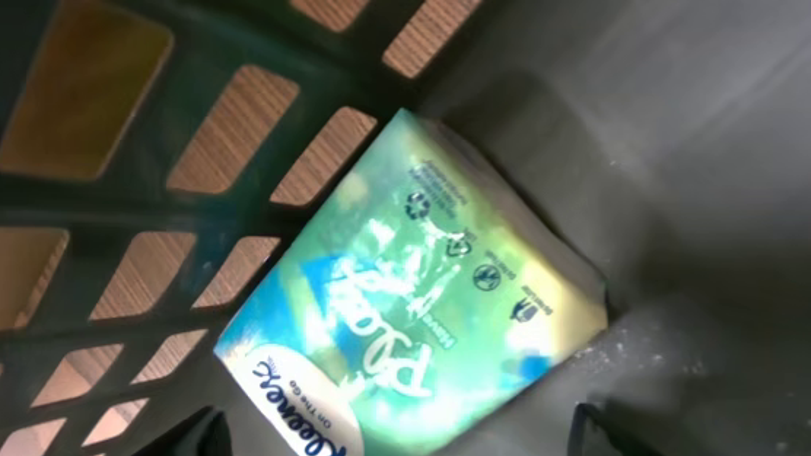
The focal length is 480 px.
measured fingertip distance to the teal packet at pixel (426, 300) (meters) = 0.03
